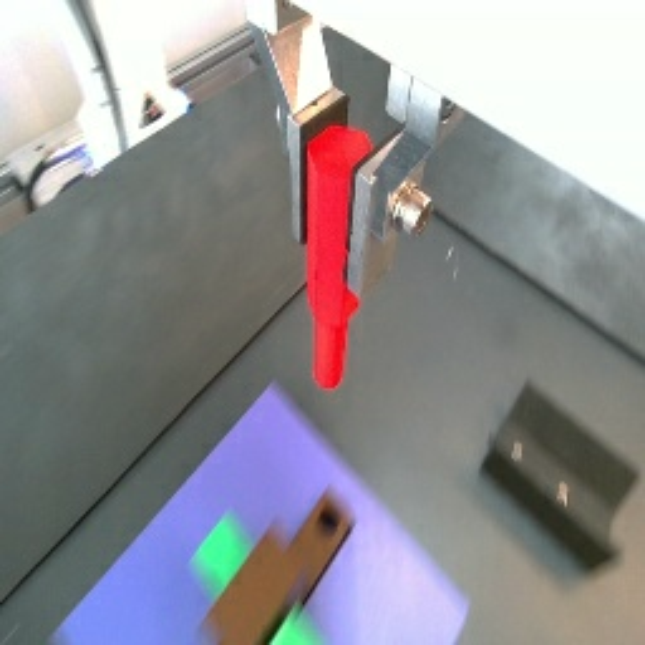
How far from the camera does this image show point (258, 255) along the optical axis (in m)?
0.493

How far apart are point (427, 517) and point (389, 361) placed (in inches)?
5.70

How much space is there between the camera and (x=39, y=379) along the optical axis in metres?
0.371

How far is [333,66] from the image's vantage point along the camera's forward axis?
54.3 cm

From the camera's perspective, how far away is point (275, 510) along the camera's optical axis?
0.347 metres

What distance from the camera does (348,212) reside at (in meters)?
0.127

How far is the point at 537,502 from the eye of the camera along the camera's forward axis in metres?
0.377

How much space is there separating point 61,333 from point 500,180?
56.2cm

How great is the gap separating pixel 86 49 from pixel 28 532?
404mm

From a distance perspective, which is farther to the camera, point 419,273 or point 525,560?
point 419,273

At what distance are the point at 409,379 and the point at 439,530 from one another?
133 millimetres

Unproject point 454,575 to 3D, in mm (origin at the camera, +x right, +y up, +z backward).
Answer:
(133, -179, -372)

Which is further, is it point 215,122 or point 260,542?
point 215,122

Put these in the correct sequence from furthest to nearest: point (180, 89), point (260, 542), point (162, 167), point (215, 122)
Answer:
point (180, 89)
point (215, 122)
point (162, 167)
point (260, 542)

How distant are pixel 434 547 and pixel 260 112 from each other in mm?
422

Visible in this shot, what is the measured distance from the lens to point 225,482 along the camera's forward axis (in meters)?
0.358

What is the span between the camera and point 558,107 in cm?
6.2

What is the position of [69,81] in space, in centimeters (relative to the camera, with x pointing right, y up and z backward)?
(-49.9, 37.1, -79.3)

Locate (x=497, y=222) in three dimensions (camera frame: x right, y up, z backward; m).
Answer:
(0.261, 0.110, -0.561)

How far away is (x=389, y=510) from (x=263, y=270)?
10.13 inches

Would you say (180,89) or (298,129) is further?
(180,89)

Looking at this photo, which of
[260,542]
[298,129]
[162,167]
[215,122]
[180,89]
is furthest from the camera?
[180,89]

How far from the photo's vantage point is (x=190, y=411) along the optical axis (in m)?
0.452
